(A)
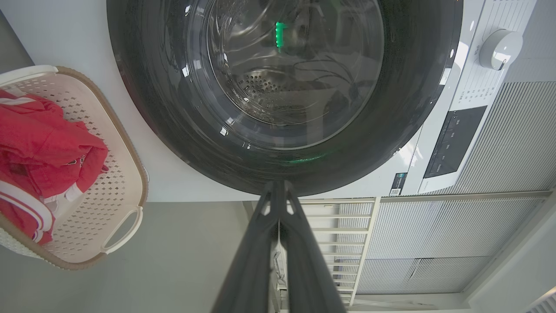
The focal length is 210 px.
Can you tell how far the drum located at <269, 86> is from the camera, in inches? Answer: 15.4 in.
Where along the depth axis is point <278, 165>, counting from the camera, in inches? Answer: 16.6 in.
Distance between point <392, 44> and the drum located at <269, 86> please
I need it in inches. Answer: 8.1 in.
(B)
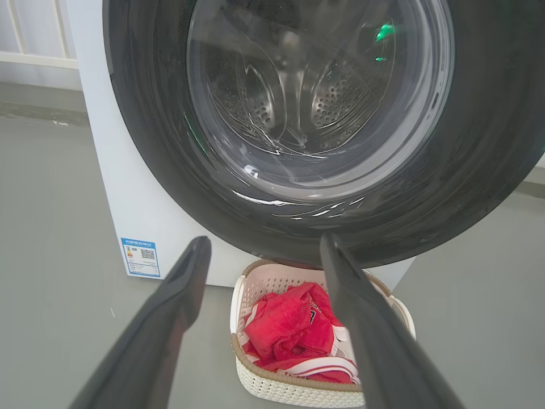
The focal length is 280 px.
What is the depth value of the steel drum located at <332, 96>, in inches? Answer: 16.5 in.
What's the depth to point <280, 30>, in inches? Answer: 14.8 in.
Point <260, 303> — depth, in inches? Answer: 21.1 in.
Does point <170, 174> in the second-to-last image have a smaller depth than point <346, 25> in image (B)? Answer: Nope.
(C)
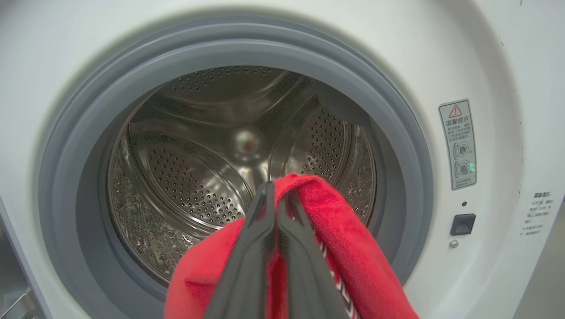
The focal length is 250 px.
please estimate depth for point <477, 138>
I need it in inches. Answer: 8.0 in.
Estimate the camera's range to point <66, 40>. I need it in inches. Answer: 6.2 in.
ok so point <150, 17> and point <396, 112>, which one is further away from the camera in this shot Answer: Point <396, 112>.
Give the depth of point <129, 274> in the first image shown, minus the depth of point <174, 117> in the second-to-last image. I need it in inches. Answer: 8.1 in.
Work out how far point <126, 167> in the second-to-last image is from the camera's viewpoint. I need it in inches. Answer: 18.4 in.
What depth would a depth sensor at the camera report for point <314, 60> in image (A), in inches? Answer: 14.0 in.
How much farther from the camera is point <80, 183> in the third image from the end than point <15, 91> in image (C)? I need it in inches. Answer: 8.5 in.
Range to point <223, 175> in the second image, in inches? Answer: 17.2 in.
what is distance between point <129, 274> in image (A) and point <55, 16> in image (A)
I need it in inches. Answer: 25.2 in.
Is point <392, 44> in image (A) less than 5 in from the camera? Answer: Nope.
